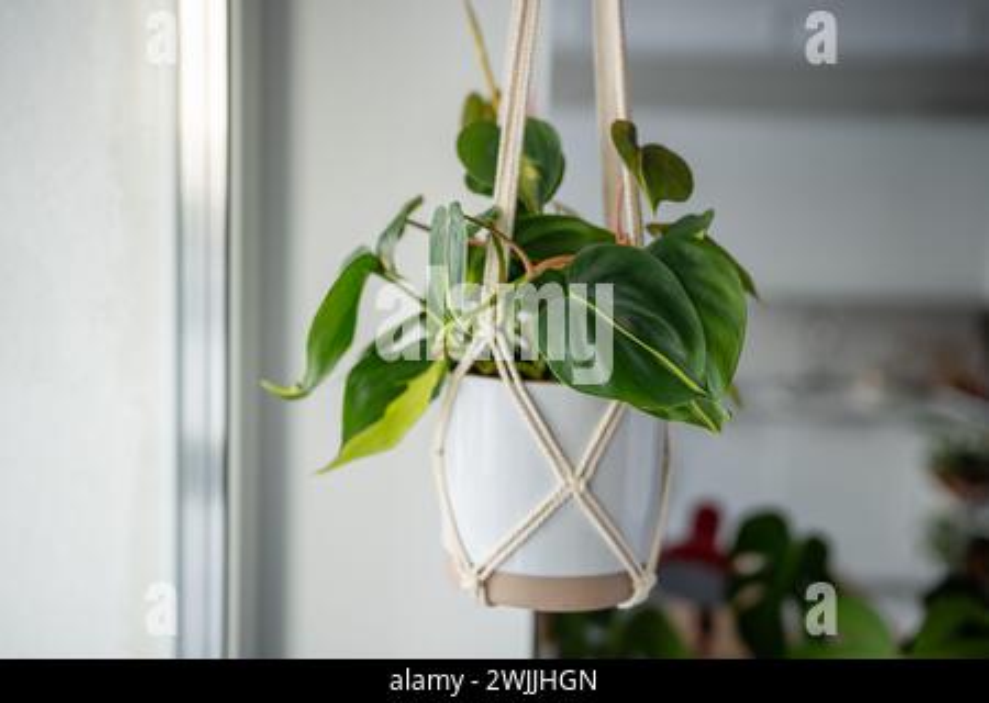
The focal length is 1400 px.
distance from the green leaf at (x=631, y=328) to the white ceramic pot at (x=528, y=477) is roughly 4.7 inches
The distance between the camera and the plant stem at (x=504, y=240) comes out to 30.8 inches.
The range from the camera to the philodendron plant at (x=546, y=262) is 31.0 inches.
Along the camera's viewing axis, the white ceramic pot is 31.5 inches out.
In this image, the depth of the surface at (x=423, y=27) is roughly 41.1 inches.
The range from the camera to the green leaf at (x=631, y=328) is 29.0 inches.
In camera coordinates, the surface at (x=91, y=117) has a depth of 34.6 inches.
